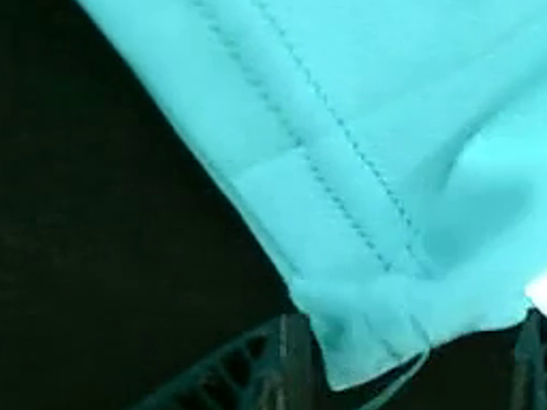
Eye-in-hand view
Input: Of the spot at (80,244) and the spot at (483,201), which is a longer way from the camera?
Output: The spot at (80,244)
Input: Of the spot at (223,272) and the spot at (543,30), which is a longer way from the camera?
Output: The spot at (223,272)
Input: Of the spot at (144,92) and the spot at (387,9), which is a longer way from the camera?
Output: The spot at (144,92)
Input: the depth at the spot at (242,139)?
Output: 146 millimeters
